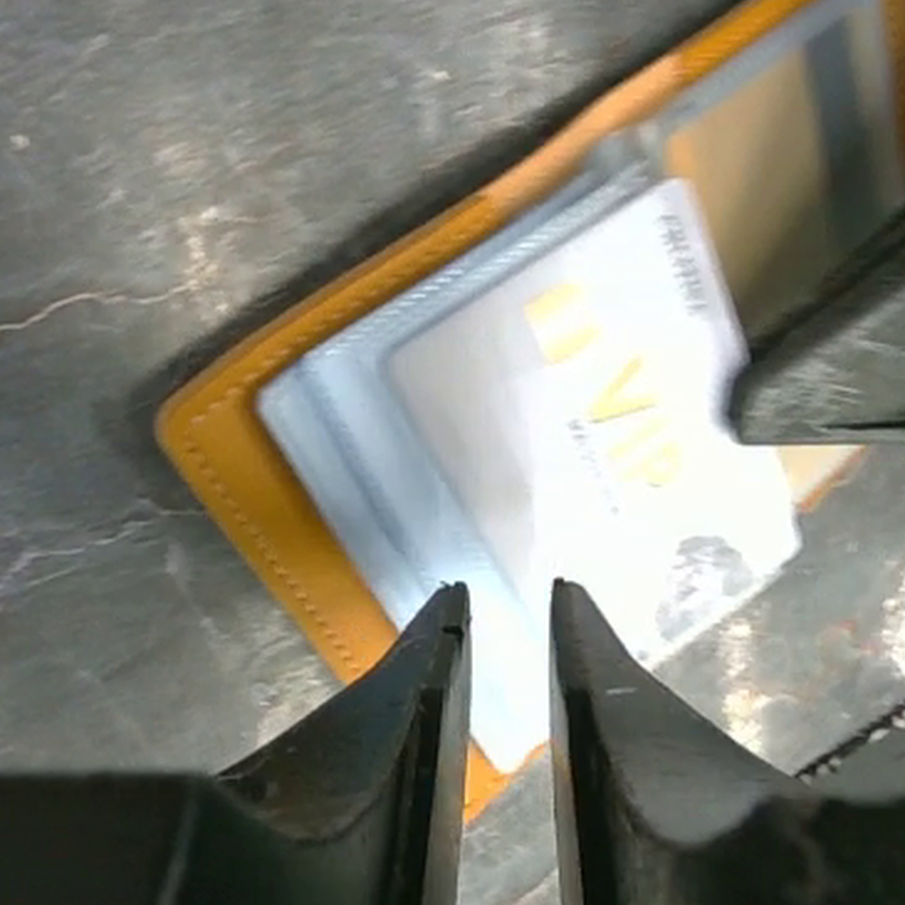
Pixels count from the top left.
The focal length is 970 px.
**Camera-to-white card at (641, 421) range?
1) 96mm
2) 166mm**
2

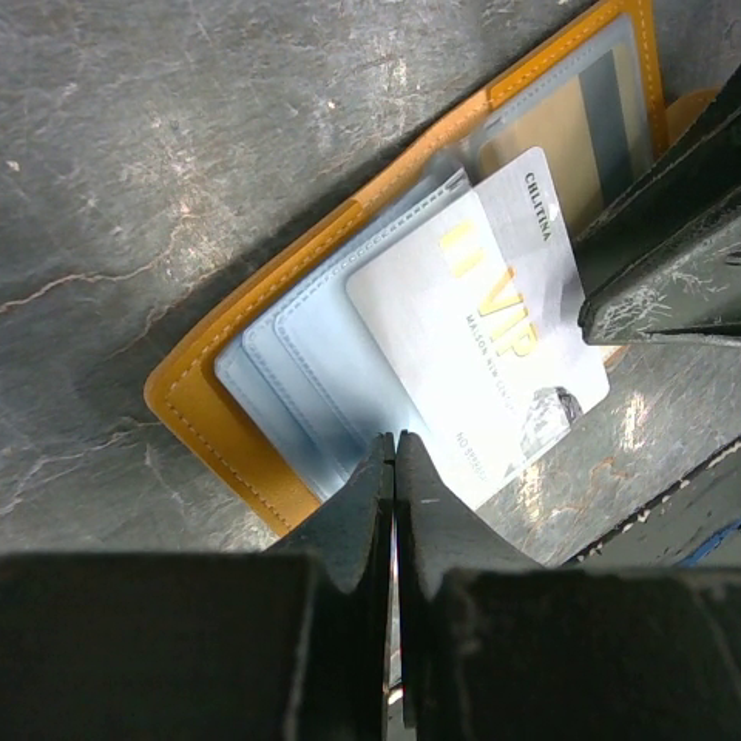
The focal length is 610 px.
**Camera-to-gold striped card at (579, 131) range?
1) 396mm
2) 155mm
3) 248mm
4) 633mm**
2

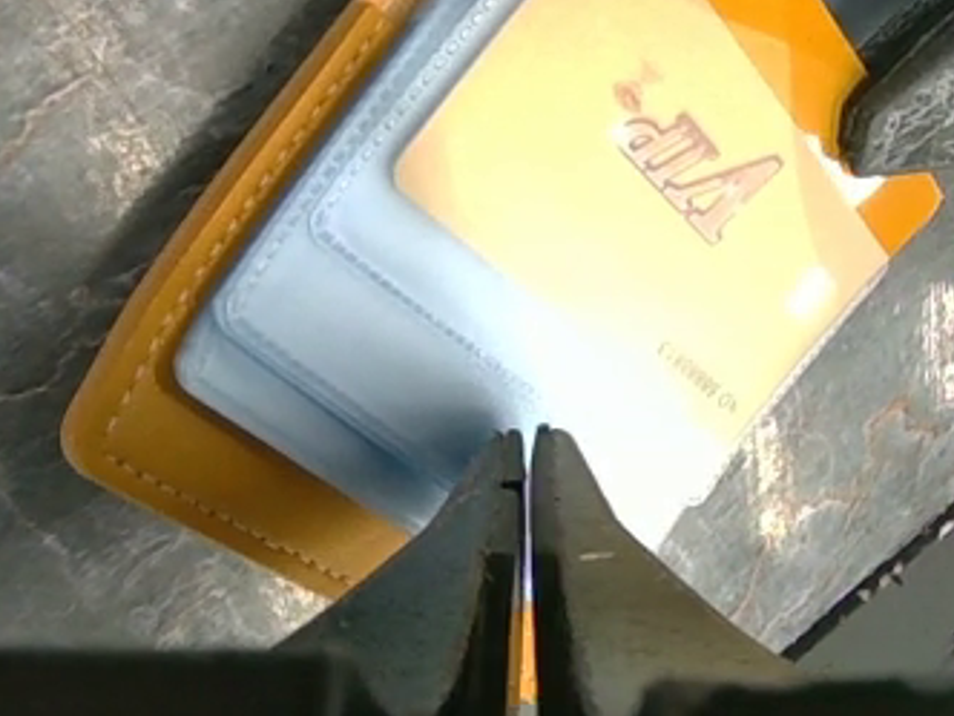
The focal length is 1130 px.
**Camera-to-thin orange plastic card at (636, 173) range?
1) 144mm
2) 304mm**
1

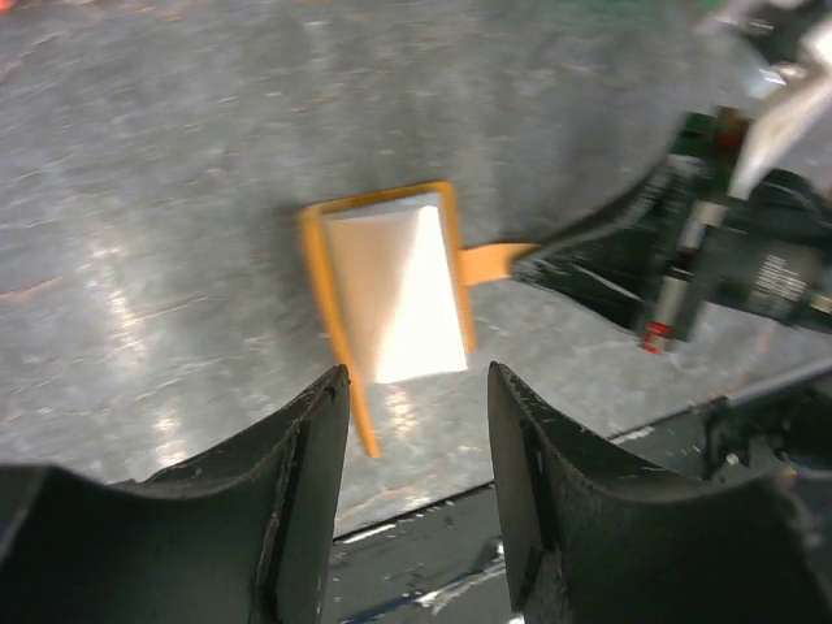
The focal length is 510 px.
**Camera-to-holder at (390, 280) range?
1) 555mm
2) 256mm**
2

